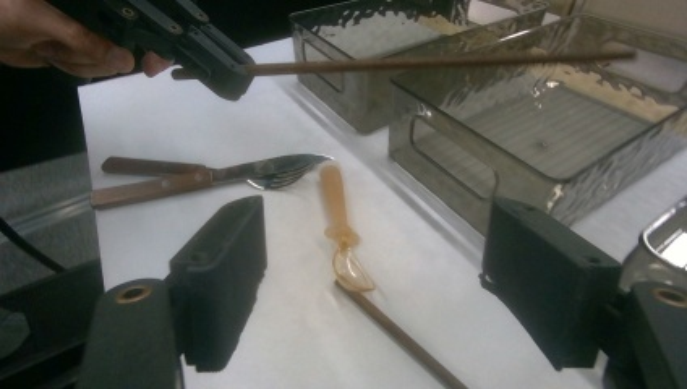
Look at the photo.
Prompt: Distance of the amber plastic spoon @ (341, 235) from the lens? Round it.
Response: The distance from the camera to the amber plastic spoon @ (341, 235) is 26 cm.

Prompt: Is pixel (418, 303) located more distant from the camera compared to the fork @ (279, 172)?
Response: no

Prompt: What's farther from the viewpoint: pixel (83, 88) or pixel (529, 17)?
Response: Looking at pixel (83, 88) and pixel (529, 17), the one further back is pixel (83, 88).

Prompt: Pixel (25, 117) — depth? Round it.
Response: The z-distance from the camera to pixel (25, 117) is 117 cm.

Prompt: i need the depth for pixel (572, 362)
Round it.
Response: The image puts pixel (572, 362) at a depth of 7 cm.

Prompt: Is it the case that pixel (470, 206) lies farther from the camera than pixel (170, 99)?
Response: no

